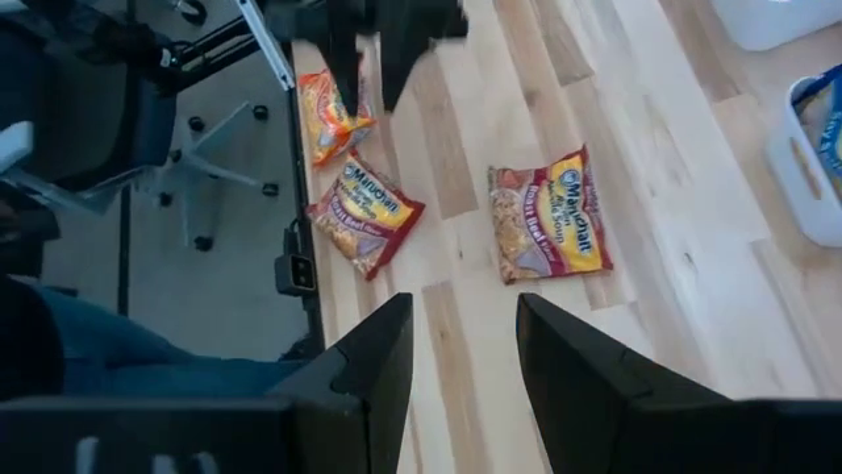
[request] How far in front of the end effector tip, along its axis, is the packet at x=545, y=206, in cm?
[reply] 32.7
[request] Which side of the fingers is the packet at x=545, y=206 on, and how far over, in cm? Count right as positive.
[reply] +11.3
